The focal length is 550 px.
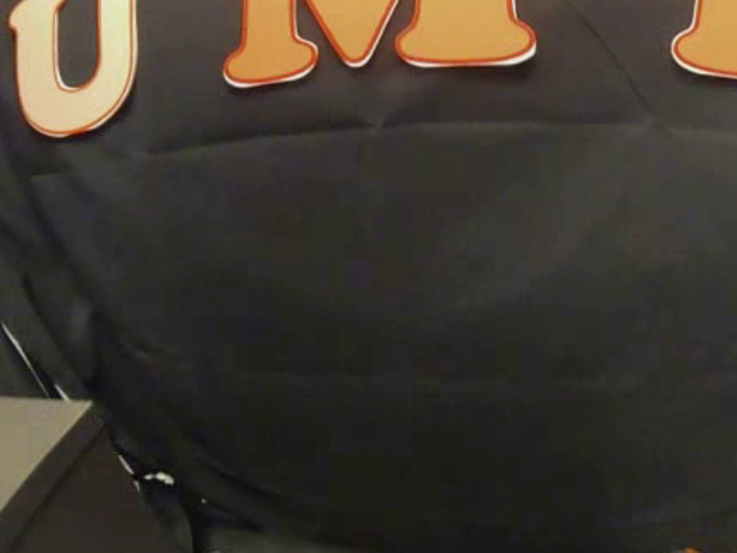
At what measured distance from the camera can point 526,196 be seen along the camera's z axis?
69.5 centimetres

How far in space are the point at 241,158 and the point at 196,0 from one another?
276 mm

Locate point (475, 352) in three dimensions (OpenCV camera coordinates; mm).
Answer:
(154, 128, 792)

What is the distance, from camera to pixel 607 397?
2.567ft

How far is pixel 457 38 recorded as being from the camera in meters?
0.62

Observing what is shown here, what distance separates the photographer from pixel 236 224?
77.8 centimetres

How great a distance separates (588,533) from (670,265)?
2.064ft

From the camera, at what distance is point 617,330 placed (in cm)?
73.7

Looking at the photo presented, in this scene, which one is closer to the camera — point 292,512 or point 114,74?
point 114,74

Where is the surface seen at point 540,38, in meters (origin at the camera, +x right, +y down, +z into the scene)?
(0.186, -0.345, 0.606)

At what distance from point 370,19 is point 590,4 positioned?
271mm

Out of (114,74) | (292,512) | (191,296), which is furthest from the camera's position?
(292,512)

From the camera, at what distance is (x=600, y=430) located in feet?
2.64

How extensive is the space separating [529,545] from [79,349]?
1.00 m

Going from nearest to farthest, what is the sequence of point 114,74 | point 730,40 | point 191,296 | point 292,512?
1. point 730,40
2. point 114,74
3. point 191,296
4. point 292,512

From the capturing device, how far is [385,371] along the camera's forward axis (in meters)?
0.84

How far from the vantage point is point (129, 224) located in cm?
81.3

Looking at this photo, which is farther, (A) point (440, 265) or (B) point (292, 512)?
(B) point (292, 512)

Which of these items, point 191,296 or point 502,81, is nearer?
point 502,81

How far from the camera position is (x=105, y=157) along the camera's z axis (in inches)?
30.26

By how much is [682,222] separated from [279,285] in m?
0.58

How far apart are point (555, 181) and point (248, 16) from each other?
1.595 feet

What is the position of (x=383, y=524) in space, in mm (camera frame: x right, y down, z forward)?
(3, 551, 992)
